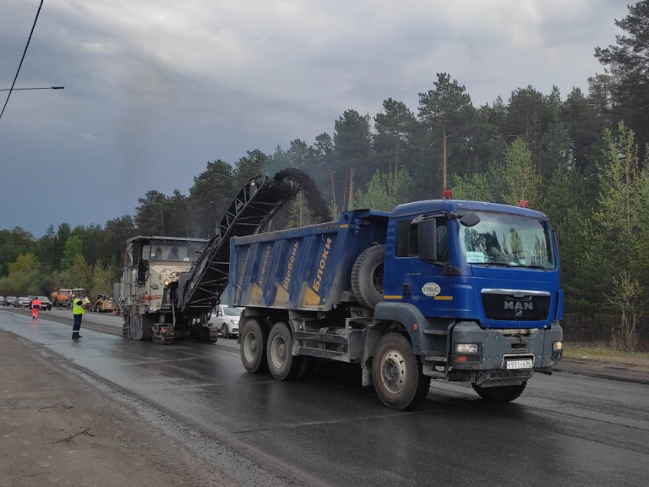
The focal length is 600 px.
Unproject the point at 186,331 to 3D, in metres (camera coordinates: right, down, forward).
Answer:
(-4.96, 3.14, 21.66)

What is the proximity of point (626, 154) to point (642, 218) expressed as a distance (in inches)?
219

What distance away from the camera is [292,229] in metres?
11.9

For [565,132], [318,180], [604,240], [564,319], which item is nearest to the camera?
[604,240]

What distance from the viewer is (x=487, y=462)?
242 inches

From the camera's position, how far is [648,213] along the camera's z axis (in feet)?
82.1

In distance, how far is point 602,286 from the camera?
2556 cm

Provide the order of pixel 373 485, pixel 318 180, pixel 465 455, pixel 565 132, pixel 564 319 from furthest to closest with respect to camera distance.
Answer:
pixel 318 180 > pixel 565 132 > pixel 564 319 > pixel 465 455 > pixel 373 485

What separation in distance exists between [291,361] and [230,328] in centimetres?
1432

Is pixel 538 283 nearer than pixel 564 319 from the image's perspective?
Yes

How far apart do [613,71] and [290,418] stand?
140 feet

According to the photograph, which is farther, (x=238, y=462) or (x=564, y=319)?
(x=564, y=319)

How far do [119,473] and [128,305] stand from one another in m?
18.1

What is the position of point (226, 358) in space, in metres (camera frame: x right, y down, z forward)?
(-2.62, 3.07, 16.06)

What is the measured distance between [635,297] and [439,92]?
34.3m

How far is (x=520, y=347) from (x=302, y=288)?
4195 millimetres

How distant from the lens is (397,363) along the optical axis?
8.65 metres

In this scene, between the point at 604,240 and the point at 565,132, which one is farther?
the point at 565,132

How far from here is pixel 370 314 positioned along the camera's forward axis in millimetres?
9747

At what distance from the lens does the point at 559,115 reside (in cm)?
5669

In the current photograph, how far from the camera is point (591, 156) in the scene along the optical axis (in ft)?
160

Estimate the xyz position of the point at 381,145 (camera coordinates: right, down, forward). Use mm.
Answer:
(6129, -10575, 64724)

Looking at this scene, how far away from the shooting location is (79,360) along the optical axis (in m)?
15.3
